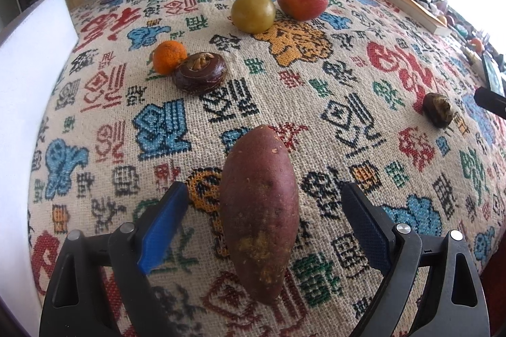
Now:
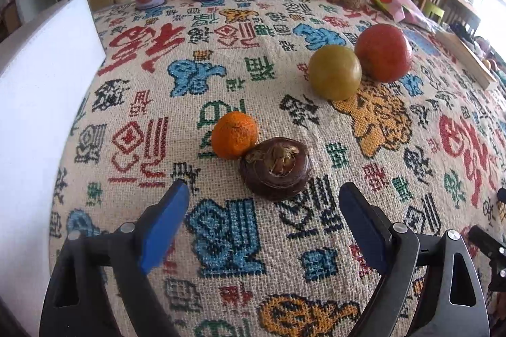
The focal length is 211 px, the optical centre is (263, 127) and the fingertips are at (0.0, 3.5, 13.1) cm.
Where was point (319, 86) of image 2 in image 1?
[240, 25]
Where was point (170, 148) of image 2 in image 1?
[126, 80]
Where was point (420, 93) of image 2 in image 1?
[347, 28]
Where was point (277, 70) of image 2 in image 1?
[210, 21]
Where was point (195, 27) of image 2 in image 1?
[149, 6]
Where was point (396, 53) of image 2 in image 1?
out of view
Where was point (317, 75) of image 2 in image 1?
[237, 16]
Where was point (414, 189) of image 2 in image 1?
[335, 89]
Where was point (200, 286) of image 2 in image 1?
[139, 168]
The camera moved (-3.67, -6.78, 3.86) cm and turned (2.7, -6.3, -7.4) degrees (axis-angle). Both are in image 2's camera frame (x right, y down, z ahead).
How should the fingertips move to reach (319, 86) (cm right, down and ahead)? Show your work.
Match in image 1: (240, 25)
Lens distortion: too large to triangulate
Estimated depth: about 17.3 cm
Right of the camera = (x - centre x) * depth / focal length = (319 - 263) * 17.3 / 211 = 4.6 cm
Down from the camera = (y - centre y) * depth / focal length = (86 - 127) * 17.3 / 211 = -3.4 cm
From the fingertips = (right, down, depth) - fingertips = (4.6, -3.4, 17.3) - (0.0, 3.5, 13.1) = (4.6, -6.9, 4.2) cm
If I closed now, would that point be between the fingertips? no
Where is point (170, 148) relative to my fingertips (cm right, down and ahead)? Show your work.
Match in image 1: (126, 80)
Lens distortion: too large to triangulate
Estimated depth: about 14.4 cm
Right of the camera: about -6.9 cm
Down from the camera: about 1.6 cm
From the fingertips = (right, down, depth) - fingertips = (-6.9, 1.6, 14.4) - (0.0, 3.5, 13.1) = (-6.9, -1.9, 1.3) cm
If I closed now, would that point be between the fingertips? no
